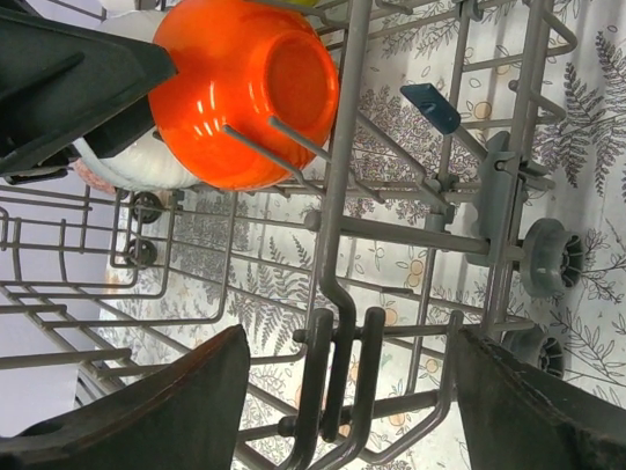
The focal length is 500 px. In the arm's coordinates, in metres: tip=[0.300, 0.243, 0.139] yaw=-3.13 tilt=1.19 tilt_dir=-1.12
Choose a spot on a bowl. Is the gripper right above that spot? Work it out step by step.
Bowl: at (247, 49)
Spot straight below the gripper: (528, 335)
Offset right in the picture ~ -0.086 m
Offset up in the picture ~ 0.136 m
Picture right, in the arm's axes = (cos(yaw), sin(yaw)) = (cos(-3.13), sin(-3.13)) = (-1.000, -0.012)
Picture up, in the arm's axes = (-sin(yaw), cos(yaw)) = (0.012, -1.000)
Move = offset right * picture right + offset up * picture up = -0.086 * (-1.000, -0.012) + 0.136 * (0.012, -1.000) = (0.088, -0.135) m
Goal = tip + move = (0.300, 0.243) + (0.088, -0.135) = (0.388, 0.108) m
Length of the move = sqrt(0.088**2 + (-0.135)**2) = 0.161 m
Lined up (within 0.02 m)? 0.161 >= 0.02, so no
